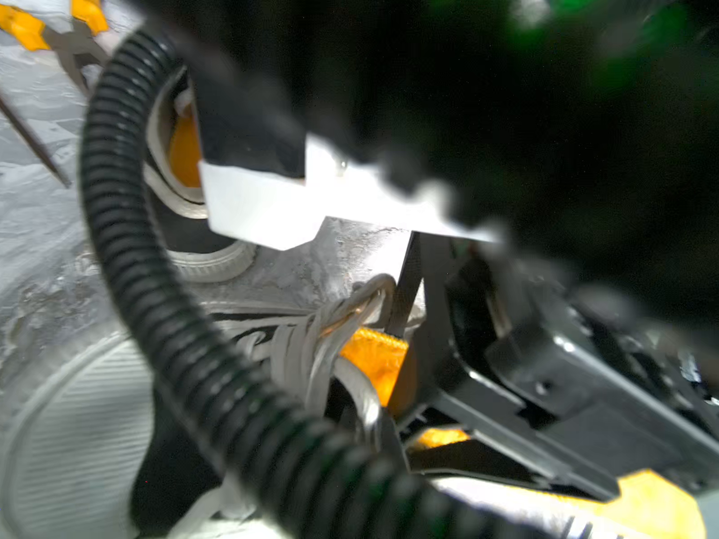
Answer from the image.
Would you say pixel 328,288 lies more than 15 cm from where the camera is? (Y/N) Y
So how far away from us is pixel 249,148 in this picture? 7.6 cm
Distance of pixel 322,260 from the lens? 25.4 cm
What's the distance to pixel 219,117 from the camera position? 7.4 cm
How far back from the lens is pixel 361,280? 25.9 cm
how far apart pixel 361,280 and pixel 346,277 1.4 cm
